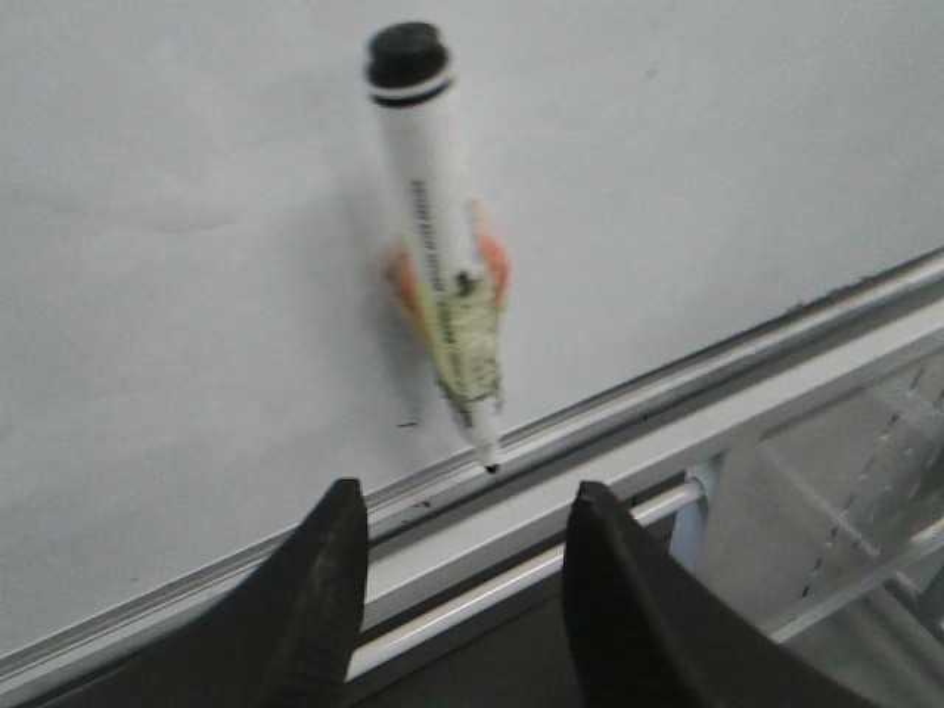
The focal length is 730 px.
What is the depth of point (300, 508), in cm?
23.0
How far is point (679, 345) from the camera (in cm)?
27.3
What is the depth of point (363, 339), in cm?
19.9
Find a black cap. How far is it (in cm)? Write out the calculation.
Position in the image: (407, 52)
Edge pixels: (370, 55), (447, 55)
Size in the image = 447 − 370 = 77 px
Real size ≈ 1.4 cm
Distance from the camera = focal length × real size ÷ size in the image = 730 × 1.4 ÷ 77 = 13.3 cm
